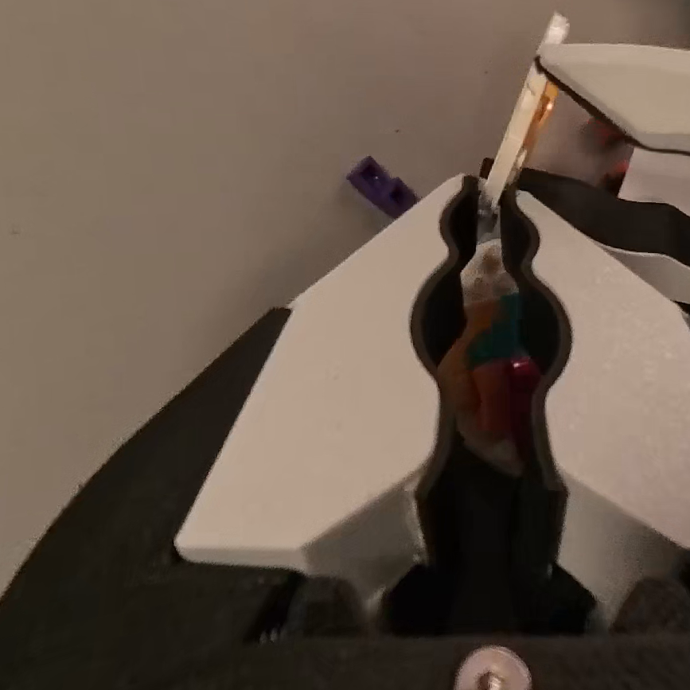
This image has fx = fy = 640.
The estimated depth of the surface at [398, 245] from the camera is 11.0 cm.
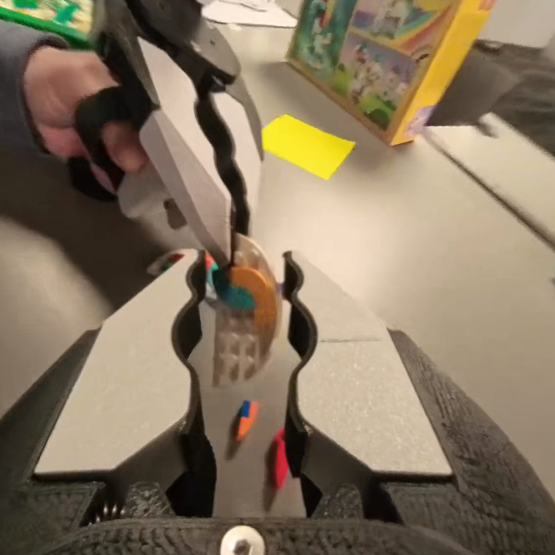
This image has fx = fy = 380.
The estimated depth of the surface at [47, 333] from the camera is 17.0 cm.
